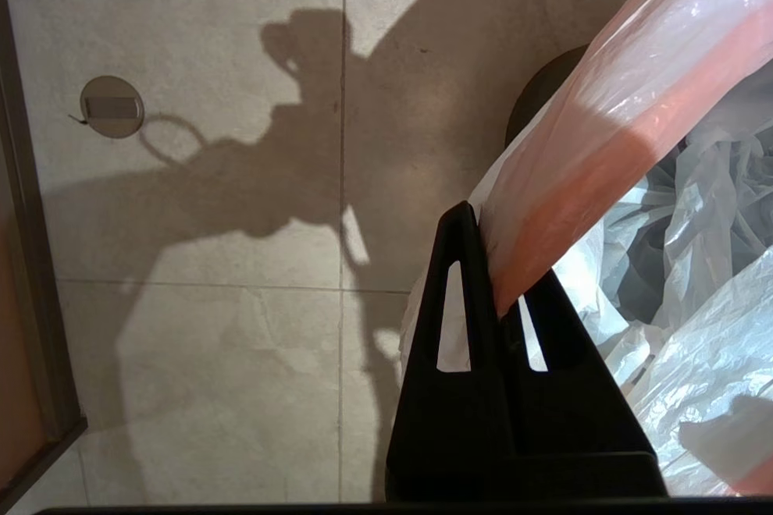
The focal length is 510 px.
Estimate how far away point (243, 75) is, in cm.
49.9
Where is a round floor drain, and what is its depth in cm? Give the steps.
Location: (112, 111)
Edges: (80, 107), (143, 107)
Span in pixels = 143 − 80 = 63 px
True span ≈ 6.1 cm
Depth = focal length × true span / span in pixels = 510 × 6.1 / 63 = 49.4 cm
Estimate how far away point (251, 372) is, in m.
0.594
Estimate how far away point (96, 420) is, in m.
0.604
